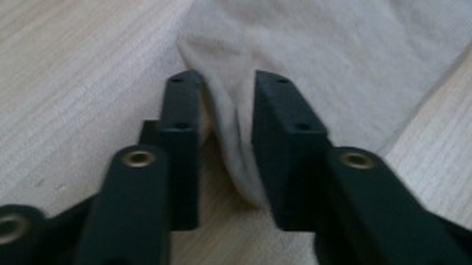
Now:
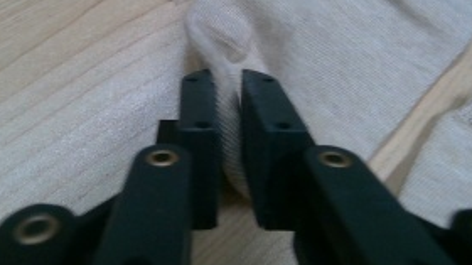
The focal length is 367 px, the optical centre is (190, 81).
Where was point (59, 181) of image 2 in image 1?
out of view
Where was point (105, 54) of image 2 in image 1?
out of view
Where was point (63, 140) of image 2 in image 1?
out of view
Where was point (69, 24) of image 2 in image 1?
out of view
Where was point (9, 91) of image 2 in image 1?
out of view
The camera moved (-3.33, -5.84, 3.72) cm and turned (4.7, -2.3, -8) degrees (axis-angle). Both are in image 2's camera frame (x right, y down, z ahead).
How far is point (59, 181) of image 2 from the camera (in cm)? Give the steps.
Match in image 1: out of view, so can't triangulate
Depth by eye ~ 10.7 cm
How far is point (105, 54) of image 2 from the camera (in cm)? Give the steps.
Match in image 1: out of view, so can't triangulate
Depth by eye ~ 12.7 cm
